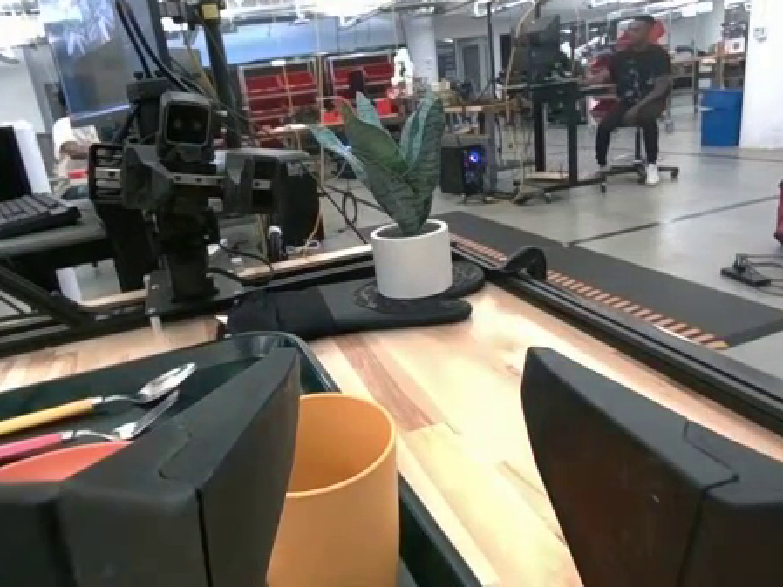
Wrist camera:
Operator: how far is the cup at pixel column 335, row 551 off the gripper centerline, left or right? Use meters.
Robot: 0.020 to the left
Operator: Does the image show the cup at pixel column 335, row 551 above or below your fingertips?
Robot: below
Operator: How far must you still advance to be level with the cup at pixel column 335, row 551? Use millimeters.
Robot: 85
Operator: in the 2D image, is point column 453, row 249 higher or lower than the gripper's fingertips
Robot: higher
